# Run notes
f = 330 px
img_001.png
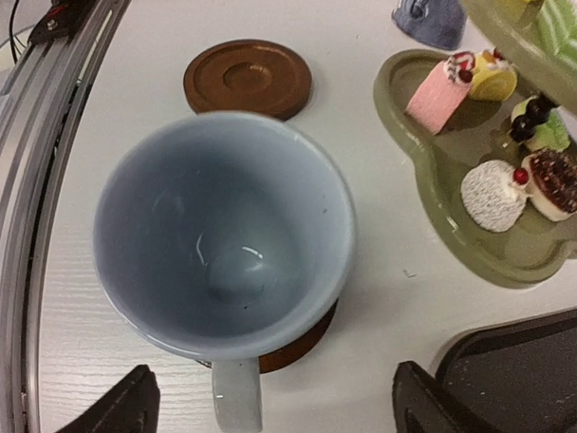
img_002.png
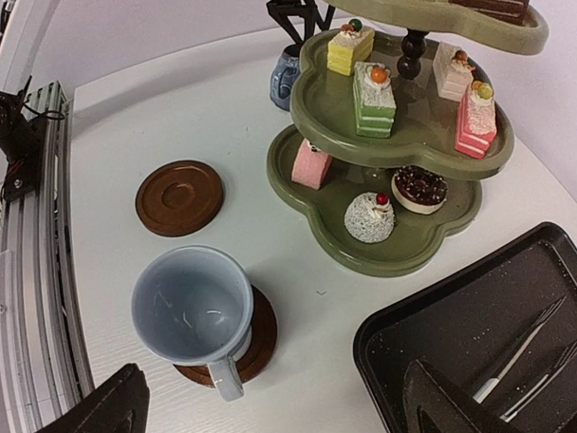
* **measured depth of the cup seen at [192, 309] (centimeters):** 25.4
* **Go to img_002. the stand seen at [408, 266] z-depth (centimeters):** 32.1
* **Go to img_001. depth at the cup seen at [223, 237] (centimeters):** 15.2
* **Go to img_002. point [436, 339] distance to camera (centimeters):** 28.8
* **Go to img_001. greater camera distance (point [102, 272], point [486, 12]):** point [486, 12]
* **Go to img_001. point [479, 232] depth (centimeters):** 21.8
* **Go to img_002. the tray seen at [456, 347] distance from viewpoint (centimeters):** 28.3
